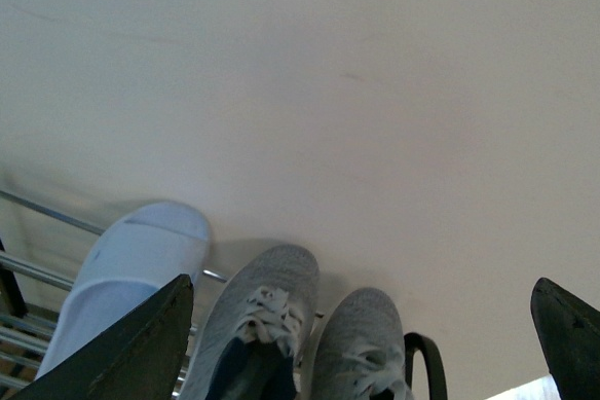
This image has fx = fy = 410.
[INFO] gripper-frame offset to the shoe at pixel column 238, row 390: 71 mm to the left / 188 mm down / 102 mm forward
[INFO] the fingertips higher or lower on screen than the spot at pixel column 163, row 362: higher
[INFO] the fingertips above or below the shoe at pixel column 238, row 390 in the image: above
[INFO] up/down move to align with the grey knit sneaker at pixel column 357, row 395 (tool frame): 215 mm down
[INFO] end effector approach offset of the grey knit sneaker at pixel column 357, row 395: 116 mm
